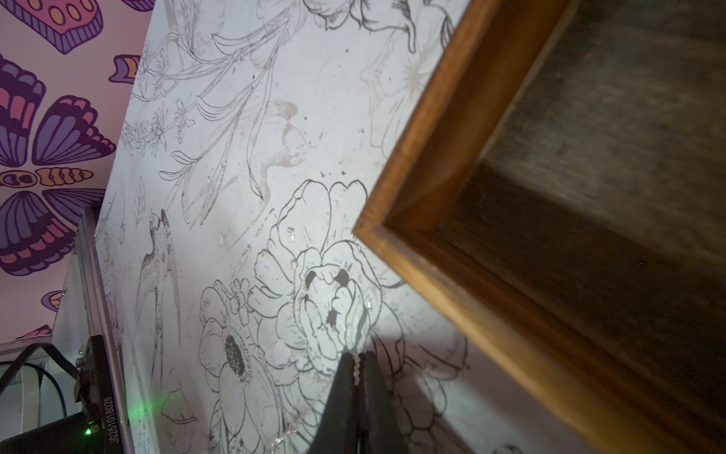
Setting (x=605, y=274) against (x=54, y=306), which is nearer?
(x=605, y=274)

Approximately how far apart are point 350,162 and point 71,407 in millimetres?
433

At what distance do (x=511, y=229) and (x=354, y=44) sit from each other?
9.7 centimetres

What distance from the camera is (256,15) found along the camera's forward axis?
0.159 meters

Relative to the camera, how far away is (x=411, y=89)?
0.096 metres

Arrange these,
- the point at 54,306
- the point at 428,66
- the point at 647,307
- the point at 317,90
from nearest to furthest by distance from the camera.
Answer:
the point at 647,307 < the point at 428,66 < the point at 317,90 < the point at 54,306

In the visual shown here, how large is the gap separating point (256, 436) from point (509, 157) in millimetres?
167

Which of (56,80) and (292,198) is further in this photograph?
(56,80)

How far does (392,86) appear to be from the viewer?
0.101 m

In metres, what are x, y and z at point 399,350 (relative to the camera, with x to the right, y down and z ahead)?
(0.016, 0.043, 0.092)

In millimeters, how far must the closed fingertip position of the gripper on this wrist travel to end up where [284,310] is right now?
50

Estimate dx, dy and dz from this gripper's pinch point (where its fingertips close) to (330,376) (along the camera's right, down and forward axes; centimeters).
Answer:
(-1.2, 1.1, 1.4)

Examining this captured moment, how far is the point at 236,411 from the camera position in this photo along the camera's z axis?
0.146 m

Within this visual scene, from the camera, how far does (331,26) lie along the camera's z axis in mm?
122

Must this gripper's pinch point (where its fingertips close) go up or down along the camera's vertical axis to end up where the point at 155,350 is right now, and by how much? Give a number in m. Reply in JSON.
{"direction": "down", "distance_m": 0.051}

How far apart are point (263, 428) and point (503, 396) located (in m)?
0.120

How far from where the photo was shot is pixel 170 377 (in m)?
0.196

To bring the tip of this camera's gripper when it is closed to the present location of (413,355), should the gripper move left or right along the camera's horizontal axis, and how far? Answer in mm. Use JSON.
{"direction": "right", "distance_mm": 19}

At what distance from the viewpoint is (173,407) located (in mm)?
190

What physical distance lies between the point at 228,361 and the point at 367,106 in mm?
155

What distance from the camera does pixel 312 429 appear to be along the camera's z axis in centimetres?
11.3

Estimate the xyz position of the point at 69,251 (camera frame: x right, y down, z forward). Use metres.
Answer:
(-0.482, 0.046, 0.427)

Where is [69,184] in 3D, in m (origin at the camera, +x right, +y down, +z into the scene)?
(-0.425, -0.052, 0.377)

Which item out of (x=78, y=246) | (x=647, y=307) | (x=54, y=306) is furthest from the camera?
(x=54, y=306)

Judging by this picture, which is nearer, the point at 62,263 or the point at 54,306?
the point at 62,263

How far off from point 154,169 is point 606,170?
310 mm

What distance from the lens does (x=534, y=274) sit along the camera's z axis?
0.224 ft
